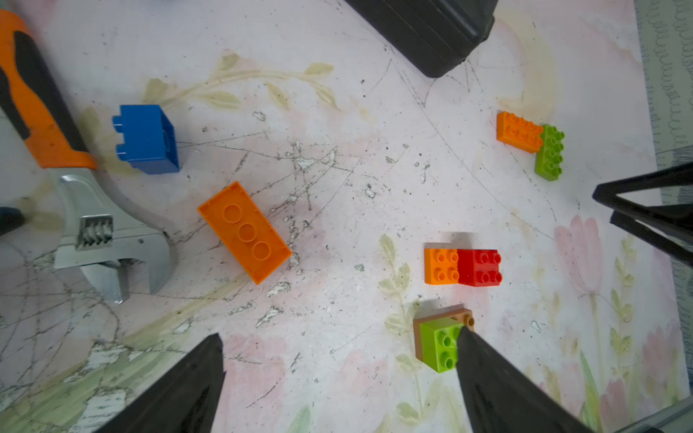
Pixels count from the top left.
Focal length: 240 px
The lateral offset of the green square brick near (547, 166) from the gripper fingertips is 10 in right.
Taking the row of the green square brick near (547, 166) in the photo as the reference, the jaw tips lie below it.
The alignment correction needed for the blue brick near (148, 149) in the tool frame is 4 in left and 2 in up.
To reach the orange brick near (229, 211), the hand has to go left.
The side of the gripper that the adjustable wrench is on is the left.
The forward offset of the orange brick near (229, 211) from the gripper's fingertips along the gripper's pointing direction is 3 in.
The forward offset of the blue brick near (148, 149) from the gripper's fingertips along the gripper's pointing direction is 3 in.
